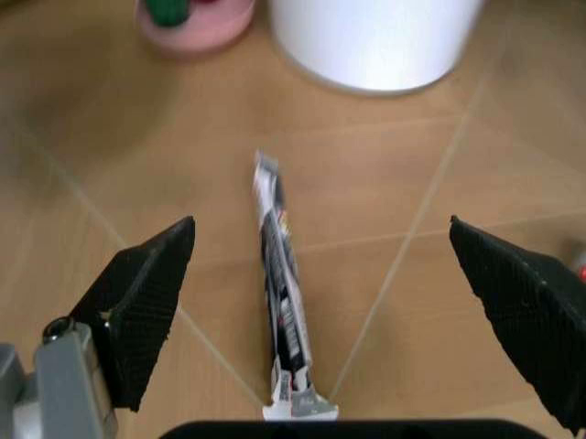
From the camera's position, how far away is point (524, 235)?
0.34 metres

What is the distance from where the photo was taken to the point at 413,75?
43.0 cm

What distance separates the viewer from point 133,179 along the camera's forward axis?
1.233ft

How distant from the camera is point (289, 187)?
36.9cm

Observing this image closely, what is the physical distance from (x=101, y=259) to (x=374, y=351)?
0.979 ft

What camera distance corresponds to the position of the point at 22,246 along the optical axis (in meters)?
0.33

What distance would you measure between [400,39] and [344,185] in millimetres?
169

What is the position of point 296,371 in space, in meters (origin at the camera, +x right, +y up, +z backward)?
(0.006, -0.092, -0.243)

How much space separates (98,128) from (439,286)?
465mm

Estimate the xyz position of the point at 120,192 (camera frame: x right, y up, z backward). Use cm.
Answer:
(-20.9, 2.7, -36.7)

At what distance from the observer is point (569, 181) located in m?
0.37

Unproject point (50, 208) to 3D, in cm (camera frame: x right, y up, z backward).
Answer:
(-28.8, 1.3, -35.7)

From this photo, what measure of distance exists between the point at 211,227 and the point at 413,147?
0.900ft

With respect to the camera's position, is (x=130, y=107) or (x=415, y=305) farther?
(x=130, y=107)

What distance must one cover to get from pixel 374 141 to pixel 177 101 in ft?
0.95

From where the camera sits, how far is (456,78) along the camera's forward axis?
0.47 metres

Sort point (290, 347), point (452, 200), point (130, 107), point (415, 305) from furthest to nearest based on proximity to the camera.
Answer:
point (130, 107) → point (452, 200) → point (415, 305) → point (290, 347)

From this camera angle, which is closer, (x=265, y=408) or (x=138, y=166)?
(x=265, y=408)

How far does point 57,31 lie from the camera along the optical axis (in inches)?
21.02

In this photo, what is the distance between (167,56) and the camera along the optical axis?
495 millimetres

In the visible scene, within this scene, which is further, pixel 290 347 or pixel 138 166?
pixel 138 166

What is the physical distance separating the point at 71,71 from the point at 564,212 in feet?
2.34

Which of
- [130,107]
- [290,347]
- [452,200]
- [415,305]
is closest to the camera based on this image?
[290,347]
